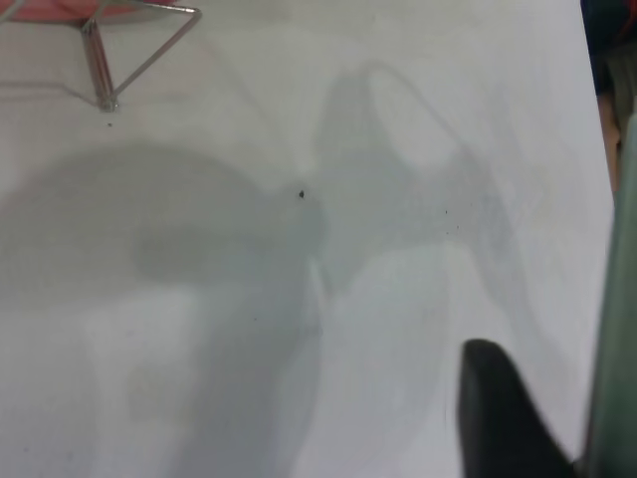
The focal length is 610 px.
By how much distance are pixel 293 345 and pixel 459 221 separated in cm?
20.1

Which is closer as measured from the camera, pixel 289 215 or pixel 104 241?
pixel 104 241

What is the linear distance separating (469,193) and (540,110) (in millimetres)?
176

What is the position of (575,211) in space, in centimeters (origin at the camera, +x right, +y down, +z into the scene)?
(26.0, -3.6, 64.0)

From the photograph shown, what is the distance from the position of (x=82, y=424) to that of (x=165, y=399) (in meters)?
0.04

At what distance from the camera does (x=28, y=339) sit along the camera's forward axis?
0.841ft

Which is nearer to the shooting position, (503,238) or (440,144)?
(440,144)

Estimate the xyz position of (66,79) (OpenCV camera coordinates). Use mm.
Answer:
(-119, -77, 282)

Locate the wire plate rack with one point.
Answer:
(139, 40)

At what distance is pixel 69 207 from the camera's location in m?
0.28

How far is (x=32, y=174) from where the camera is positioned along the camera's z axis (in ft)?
0.87

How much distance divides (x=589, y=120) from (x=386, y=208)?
39.2cm

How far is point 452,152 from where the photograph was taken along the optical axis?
0.50 metres

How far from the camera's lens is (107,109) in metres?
0.29

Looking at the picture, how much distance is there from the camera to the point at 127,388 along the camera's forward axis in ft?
0.93

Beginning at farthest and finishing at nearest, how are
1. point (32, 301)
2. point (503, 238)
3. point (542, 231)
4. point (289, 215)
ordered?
point (542, 231) > point (503, 238) > point (289, 215) > point (32, 301)

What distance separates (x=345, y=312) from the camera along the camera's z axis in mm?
387

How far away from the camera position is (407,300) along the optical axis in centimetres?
43.0
